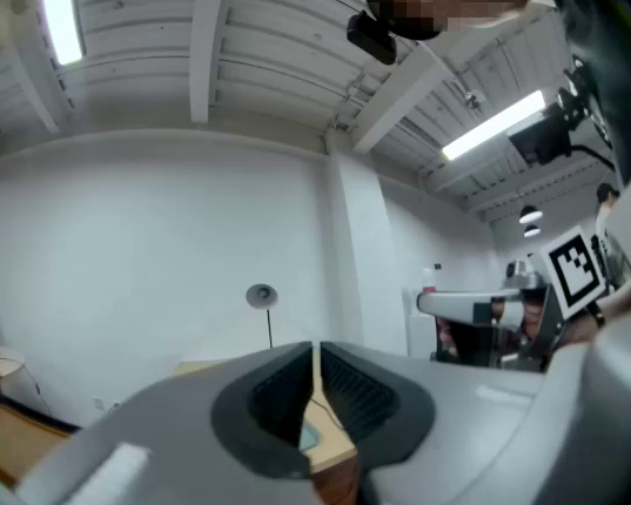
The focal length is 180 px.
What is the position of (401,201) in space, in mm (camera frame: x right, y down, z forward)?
(1081, -643, 2079)

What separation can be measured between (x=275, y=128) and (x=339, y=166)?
0.721 meters

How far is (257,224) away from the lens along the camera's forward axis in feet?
4.149

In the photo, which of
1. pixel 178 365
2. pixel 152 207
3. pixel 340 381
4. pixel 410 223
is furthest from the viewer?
pixel 410 223

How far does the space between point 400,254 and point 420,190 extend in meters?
1.171

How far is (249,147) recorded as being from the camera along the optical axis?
1380 millimetres

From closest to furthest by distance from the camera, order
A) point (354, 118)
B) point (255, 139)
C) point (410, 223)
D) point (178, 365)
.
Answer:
point (178, 365)
point (255, 139)
point (354, 118)
point (410, 223)

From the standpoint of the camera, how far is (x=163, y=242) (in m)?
0.943

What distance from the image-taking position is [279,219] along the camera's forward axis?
53.19 inches

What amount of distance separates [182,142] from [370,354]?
1.819 metres

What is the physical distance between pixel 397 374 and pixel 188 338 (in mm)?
1275

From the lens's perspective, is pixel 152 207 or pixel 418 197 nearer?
pixel 152 207

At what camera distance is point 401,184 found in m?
2.105

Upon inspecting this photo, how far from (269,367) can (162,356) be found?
131.4 cm

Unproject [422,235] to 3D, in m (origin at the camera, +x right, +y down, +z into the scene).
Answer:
(1.385, -0.223, 2.113)

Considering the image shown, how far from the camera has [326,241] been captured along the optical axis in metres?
1.487

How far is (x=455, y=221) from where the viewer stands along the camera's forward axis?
8.985 ft

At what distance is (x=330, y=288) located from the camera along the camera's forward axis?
140.0 cm

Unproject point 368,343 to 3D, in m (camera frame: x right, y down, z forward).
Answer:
(0.375, 0.634, 1.131)

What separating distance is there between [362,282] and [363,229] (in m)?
0.420

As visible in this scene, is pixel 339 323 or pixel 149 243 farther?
pixel 339 323

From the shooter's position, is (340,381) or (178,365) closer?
(340,381)

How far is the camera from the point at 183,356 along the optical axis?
0.844 metres
